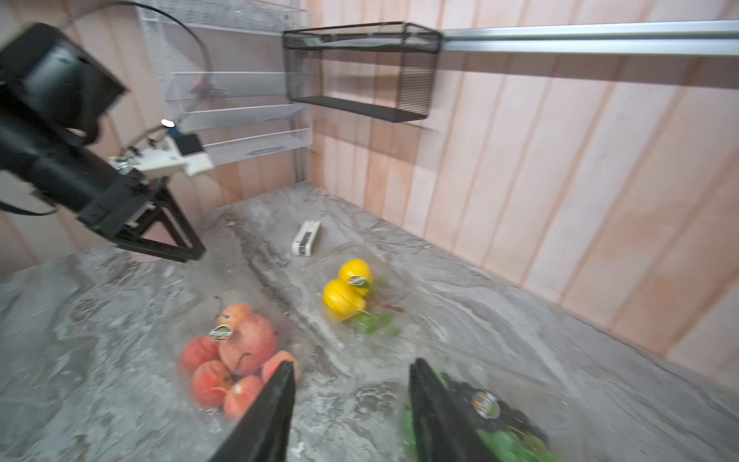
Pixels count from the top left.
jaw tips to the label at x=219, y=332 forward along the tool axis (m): 0.19
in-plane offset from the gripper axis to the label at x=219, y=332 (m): left 0.19; down 0.19
